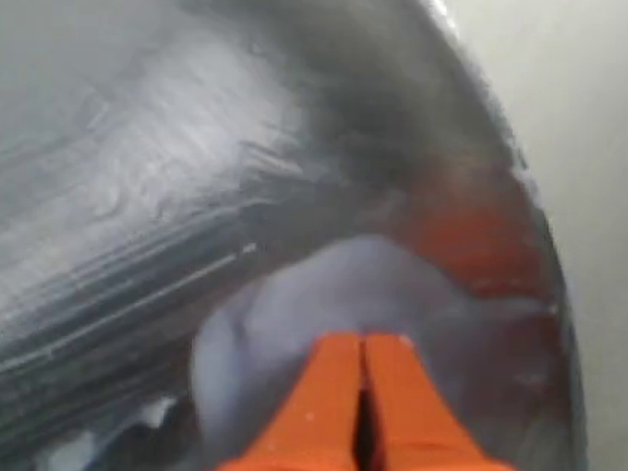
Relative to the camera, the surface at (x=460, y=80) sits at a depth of 5 in.
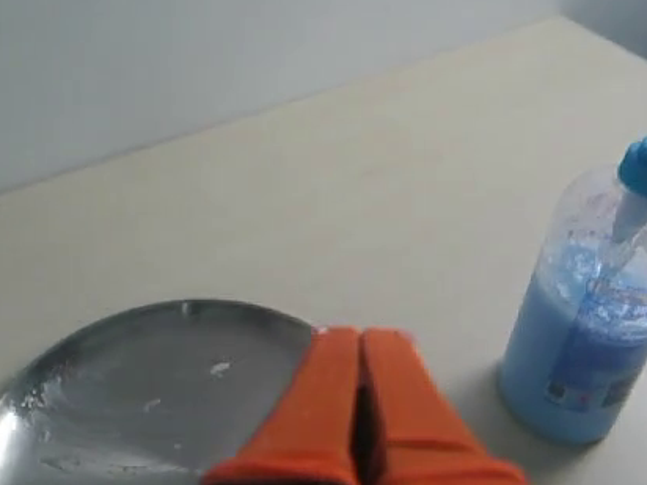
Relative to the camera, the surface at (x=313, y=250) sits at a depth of 26 in.
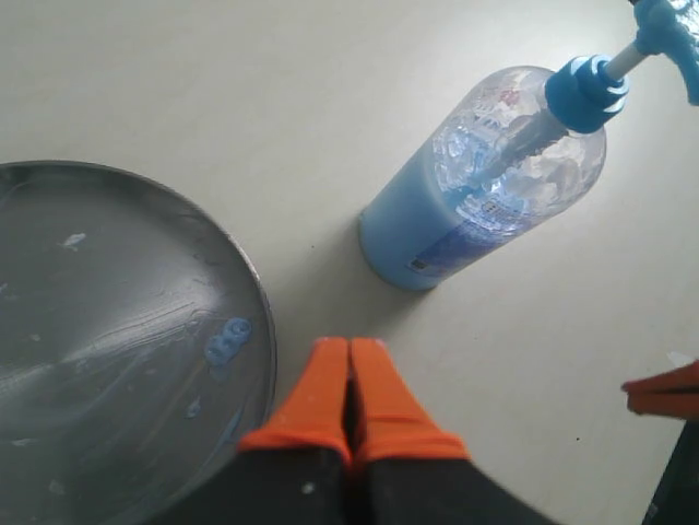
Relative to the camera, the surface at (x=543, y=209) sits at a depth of 12 in.
